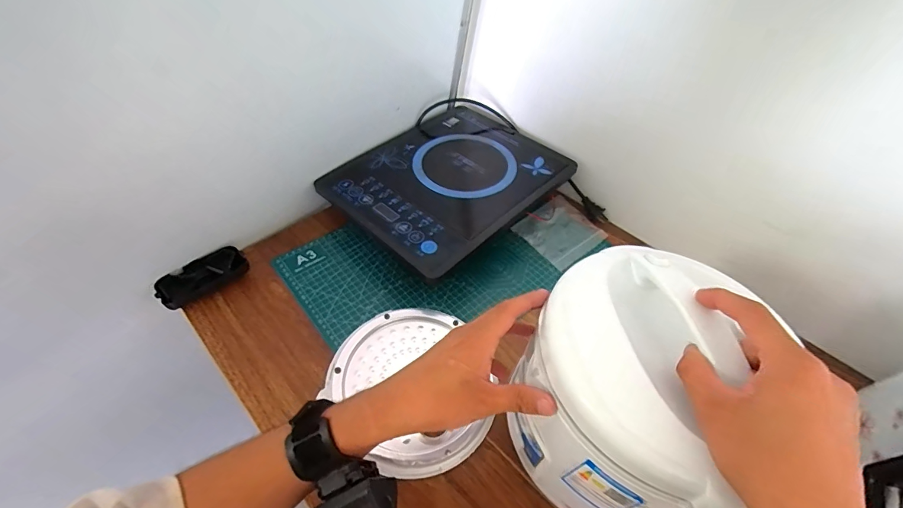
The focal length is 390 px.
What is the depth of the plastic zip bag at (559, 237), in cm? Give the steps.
Endpoints: (534, 211), (585, 255)
Actual size ≈ 11.5 cm
Size in pixels = √((585 − 534)² + (255 − 211)²) = 67 px
Distance from the camera = focal length × actual size / size in pixels = 390 × 11.5 / 67 = 66.9 cm
